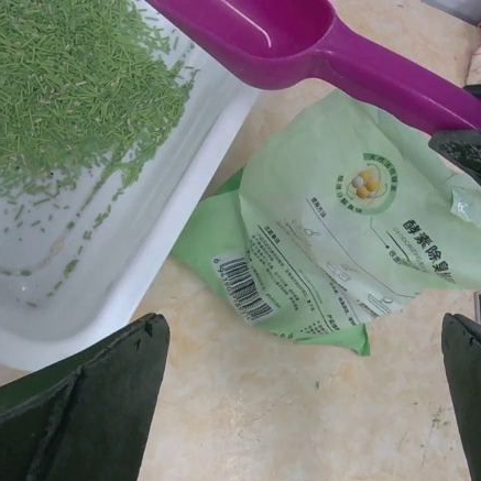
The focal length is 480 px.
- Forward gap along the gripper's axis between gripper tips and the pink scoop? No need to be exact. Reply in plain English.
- Roughly 170 mm ahead of the tips.
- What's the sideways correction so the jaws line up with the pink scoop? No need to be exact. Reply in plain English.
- That's 12 mm to the left.
